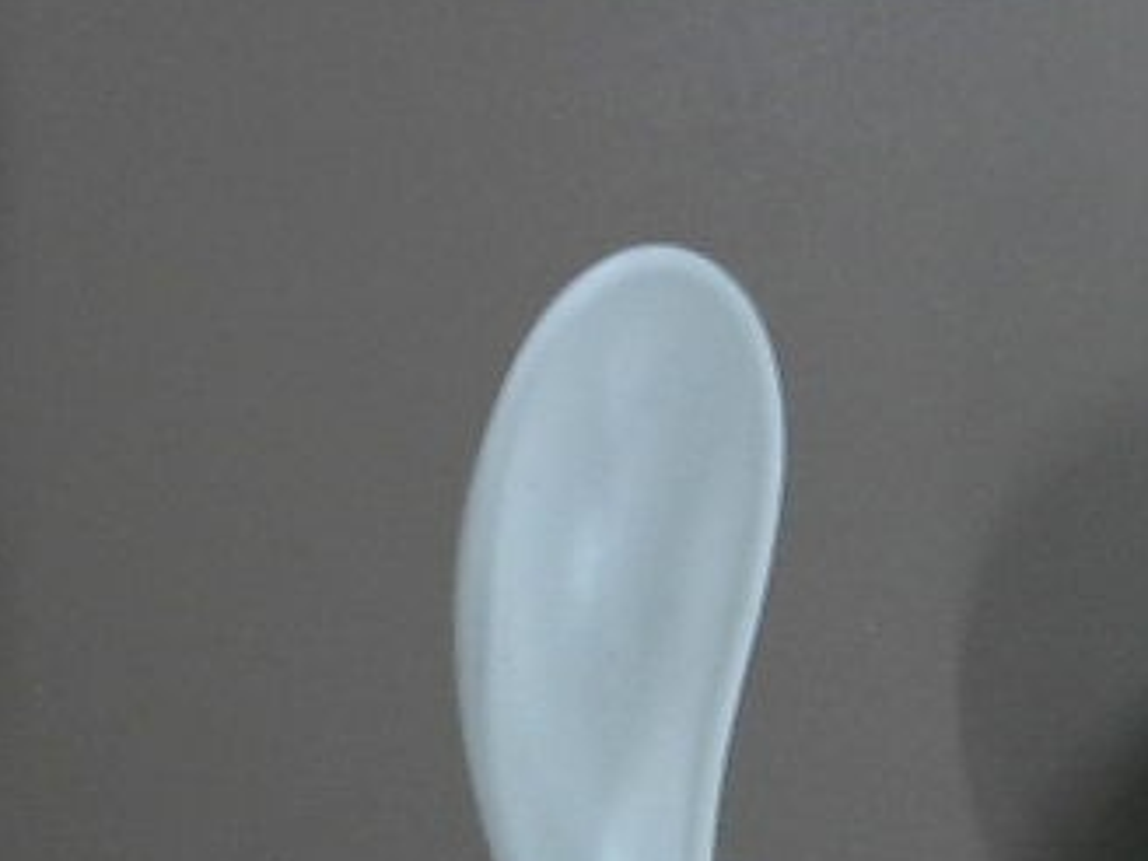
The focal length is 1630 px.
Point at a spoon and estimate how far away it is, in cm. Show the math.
Position in the image: (621, 519)
Endpoints: (464, 730), (725, 748)
Span in pixels = sqrt((725 - 464)^2 + (748 - 730)^2) = 262 px
Physical span ≈ 2.7 cm
Distance from the camera = focal length * physical span / span in pixels = 1630 * 2.7 / 262 = 16.8 cm
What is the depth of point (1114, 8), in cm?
35.8
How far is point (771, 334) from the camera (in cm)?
32.1
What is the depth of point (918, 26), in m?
0.34
